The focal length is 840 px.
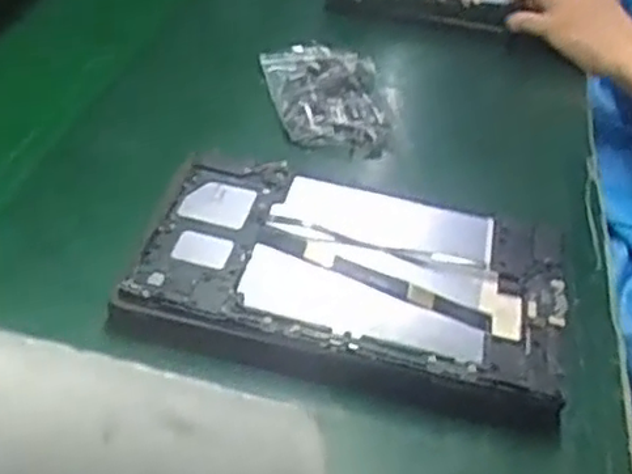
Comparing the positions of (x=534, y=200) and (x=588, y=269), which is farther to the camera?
(x=534, y=200)

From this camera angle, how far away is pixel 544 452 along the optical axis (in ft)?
1.430

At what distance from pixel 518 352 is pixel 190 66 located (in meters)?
0.382

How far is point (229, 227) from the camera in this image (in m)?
0.507

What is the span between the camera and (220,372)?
45.5cm

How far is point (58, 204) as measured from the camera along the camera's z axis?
0.530 metres

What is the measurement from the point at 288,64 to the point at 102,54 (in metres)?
0.158

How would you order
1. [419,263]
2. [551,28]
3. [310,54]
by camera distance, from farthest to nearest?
[551,28] > [310,54] > [419,263]

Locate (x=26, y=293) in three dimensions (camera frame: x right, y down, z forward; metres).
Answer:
(-0.168, 0.033, 0.483)

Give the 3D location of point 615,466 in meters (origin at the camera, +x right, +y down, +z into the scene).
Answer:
(0.153, 0.117, 0.436)

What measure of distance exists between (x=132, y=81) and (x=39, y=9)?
178 millimetres

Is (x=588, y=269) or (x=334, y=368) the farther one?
(x=588, y=269)

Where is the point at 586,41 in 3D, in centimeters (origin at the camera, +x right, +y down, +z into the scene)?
(23.8, -17.2, 75.1)

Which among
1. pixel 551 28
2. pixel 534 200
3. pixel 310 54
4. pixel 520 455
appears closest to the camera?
pixel 520 455

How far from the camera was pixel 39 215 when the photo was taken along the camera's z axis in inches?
20.55

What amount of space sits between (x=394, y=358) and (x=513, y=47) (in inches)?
21.29

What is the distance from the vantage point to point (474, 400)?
17.24 inches

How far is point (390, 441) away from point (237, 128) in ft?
0.930

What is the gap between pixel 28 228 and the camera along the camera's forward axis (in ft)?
1.686

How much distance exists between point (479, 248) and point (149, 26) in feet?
1.369

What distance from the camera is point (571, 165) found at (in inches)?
26.77

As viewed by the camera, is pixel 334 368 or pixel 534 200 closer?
pixel 334 368

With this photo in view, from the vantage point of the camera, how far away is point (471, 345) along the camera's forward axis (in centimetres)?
45.3
